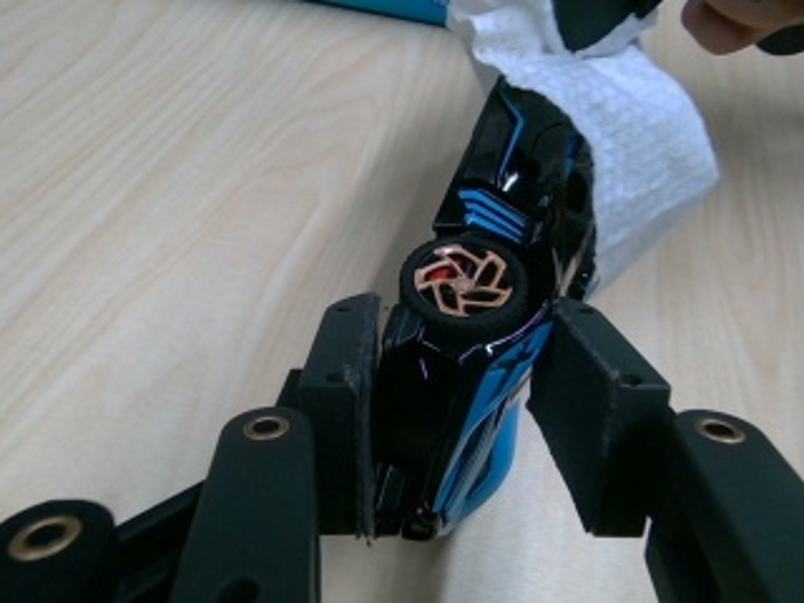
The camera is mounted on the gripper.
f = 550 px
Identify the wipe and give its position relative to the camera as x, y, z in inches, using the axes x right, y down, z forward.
(2.0, -1.8, 5.1)

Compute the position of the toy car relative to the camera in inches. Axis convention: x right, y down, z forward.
(0.6, -0.3, 3.5)

